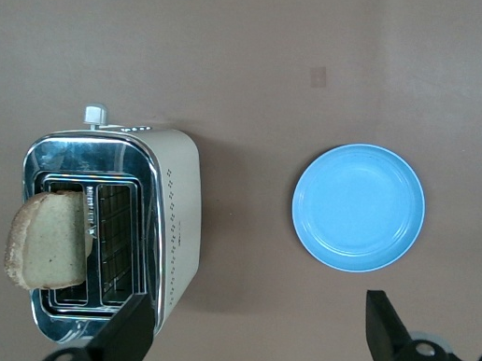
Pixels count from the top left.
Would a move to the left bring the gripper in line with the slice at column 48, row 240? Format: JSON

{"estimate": true}

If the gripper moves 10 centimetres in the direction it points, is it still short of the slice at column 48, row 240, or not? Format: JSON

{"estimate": true}

